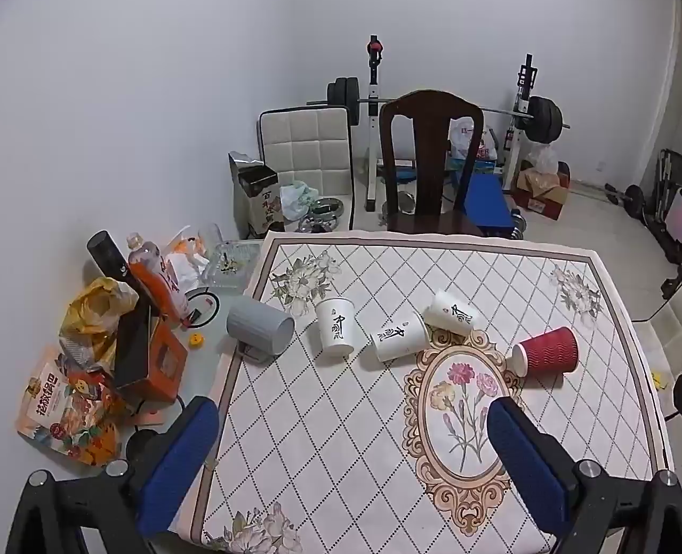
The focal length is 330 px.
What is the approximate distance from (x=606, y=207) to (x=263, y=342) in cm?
305.4

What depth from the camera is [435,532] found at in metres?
0.351

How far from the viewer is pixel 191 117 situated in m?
0.827

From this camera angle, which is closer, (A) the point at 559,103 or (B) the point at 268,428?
(B) the point at 268,428

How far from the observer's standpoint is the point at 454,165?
1.937 meters

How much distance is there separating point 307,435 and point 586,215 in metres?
2.679

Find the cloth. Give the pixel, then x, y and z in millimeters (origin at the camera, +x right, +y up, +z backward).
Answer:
(326, 474), at (-24, -297, -432)

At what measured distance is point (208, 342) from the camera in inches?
24.52

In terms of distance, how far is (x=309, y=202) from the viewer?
4.540 ft

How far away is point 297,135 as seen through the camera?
4.445 feet

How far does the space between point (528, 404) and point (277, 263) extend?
60.9cm

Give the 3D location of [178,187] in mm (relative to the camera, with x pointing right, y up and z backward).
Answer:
(-458, 260, -825)

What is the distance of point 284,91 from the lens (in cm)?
164.8

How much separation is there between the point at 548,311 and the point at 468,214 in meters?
1.182

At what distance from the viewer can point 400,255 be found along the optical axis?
74.8 cm

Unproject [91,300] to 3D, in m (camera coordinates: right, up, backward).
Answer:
(-0.454, -0.033, -0.467)

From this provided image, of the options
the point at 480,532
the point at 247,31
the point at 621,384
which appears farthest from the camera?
the point at 247,31

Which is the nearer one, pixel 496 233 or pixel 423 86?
pixel 496 233
